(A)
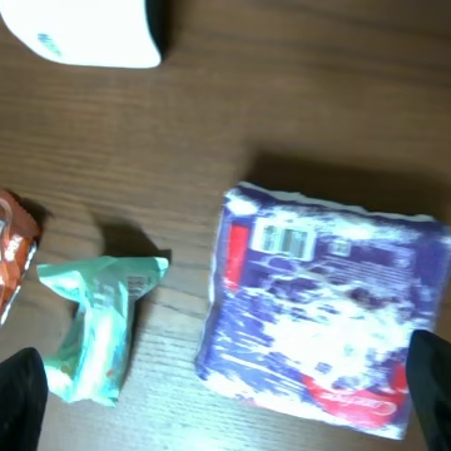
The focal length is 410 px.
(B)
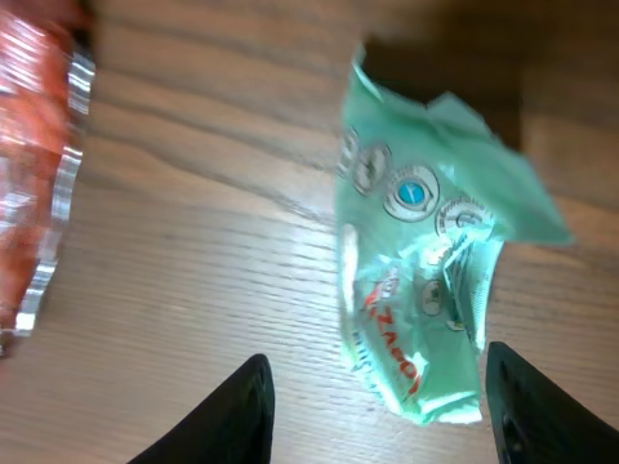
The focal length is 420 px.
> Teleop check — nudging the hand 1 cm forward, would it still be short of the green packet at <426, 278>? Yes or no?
Yes.
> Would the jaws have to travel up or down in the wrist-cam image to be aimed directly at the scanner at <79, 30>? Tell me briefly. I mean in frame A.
Up.
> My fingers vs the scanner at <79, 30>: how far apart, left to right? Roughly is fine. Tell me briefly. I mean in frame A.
8 cm to the left or so.
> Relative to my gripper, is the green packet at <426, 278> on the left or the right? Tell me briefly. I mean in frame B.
right
